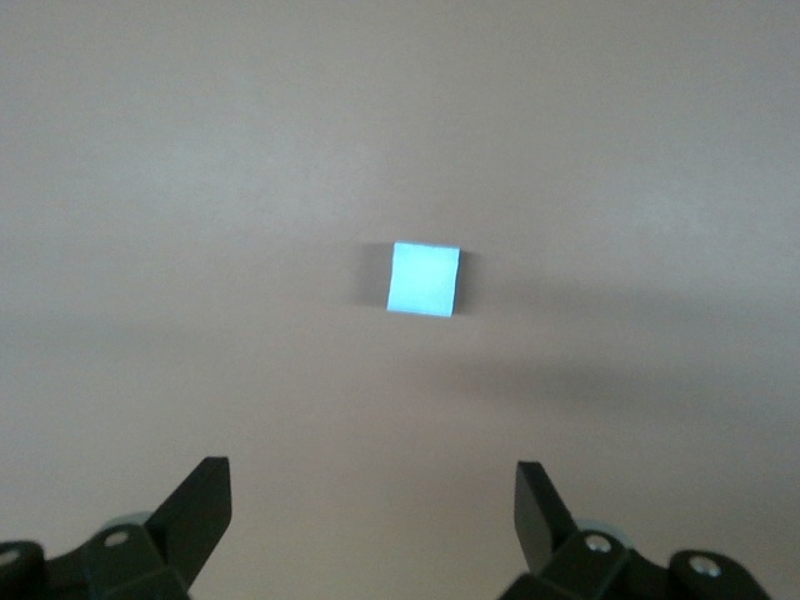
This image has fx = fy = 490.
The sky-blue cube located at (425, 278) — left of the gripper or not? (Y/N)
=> N.
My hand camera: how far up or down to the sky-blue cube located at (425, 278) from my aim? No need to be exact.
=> Looks like 6 centimeters up.
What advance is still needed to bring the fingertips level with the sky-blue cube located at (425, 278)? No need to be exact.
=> Looks like 27 centimeters.
